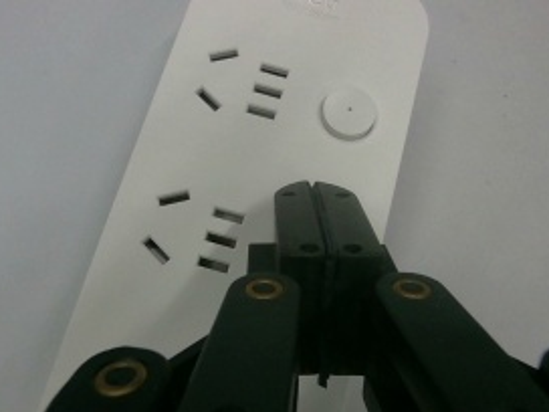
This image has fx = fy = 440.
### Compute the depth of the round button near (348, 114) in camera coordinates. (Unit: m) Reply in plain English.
From where the picture was taken, the round button near (348, 114) is about 0.117 m away.

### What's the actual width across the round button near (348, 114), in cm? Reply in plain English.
The breadth of the round button near (348, 114) is about 1.5 cm.

